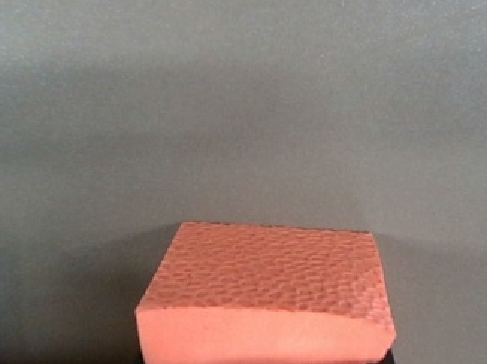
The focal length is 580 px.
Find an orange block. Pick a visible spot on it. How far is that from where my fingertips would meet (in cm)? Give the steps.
Where the fingertips would meet: at (267, 351), depth ≈ 16.4 cm
Orange block: at (263, 318), depth ≈ 12.8 cm
Forward = object depth - fingertip depth = 12.8 - 16.4 = -3.6 cm
Right of the fingertips ≈ 0.2 cm
Down from the fingertips ≈ -2.0 cm
Distance = sqrt(forward^2 + right^2 + down^2) = sqrt((-3.6)^2 + 0.2^2 + (-2.0)^2) = 4.1 cm
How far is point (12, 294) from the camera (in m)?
0.187
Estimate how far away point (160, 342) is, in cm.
12.8
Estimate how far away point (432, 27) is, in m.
0.176
